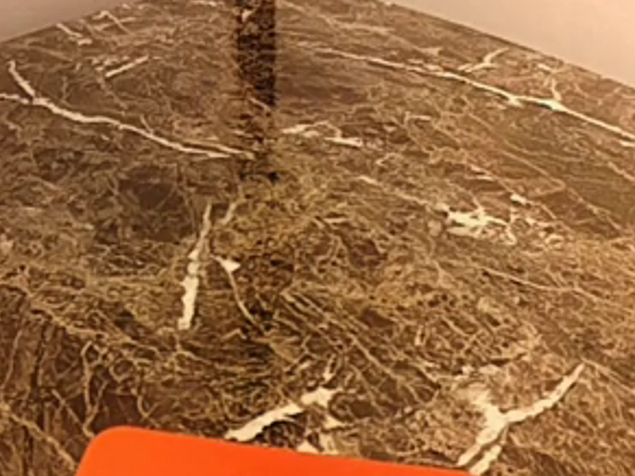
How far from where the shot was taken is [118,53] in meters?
0.500

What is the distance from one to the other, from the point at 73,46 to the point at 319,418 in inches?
15.29

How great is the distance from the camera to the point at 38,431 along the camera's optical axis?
21.8cm

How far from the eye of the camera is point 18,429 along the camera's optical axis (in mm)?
219

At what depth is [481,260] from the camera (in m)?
0.306

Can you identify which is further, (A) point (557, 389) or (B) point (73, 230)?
(B) point (73, 230)

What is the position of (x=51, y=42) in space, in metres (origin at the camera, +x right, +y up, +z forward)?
(-0.195, 0.150, 0.525)

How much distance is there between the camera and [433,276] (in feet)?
0.970

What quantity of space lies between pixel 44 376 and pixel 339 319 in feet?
0.350

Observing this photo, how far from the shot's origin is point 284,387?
0.792ft

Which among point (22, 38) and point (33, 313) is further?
point (22, 38)

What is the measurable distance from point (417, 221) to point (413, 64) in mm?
196

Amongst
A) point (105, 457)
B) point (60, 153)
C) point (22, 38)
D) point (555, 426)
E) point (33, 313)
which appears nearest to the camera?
point (105, 457)

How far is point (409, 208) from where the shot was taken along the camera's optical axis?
0.338 metres

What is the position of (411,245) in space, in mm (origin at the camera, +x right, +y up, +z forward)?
(39, -3, 313)

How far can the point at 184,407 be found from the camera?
23.1 centimetres

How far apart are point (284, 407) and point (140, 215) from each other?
130 mm

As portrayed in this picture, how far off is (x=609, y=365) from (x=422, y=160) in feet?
0.514

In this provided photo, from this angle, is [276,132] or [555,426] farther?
[276,132]

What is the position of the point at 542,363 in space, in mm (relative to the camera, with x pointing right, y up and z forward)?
(81, -43, 257)

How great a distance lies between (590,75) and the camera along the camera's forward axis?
1.656ft

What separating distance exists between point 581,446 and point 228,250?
0.158 m

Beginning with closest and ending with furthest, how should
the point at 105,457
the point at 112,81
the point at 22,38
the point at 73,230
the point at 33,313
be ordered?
the point at 105,457 < the point at 33,313 < the point at 73,230 < the point at 112,81 < the point at 22,38
